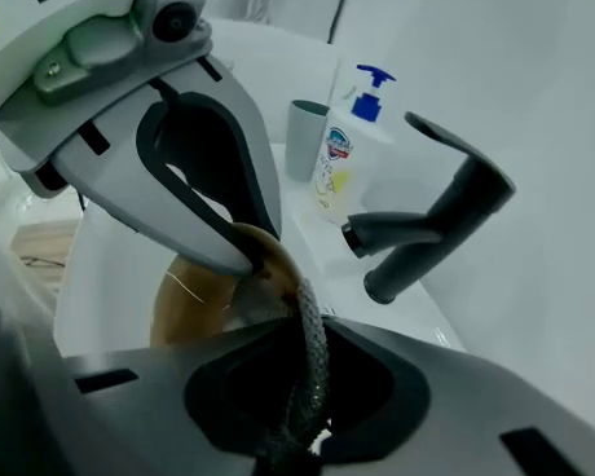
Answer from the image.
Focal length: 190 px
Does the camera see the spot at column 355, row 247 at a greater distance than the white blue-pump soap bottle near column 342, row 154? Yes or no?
No.
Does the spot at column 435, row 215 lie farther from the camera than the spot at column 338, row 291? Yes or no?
No.
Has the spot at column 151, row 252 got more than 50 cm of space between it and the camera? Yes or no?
No.
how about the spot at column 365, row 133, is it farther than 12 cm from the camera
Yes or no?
Yes.
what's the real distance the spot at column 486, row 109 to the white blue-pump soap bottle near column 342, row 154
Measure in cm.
18.1
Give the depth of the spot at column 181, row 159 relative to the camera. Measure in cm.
10.2
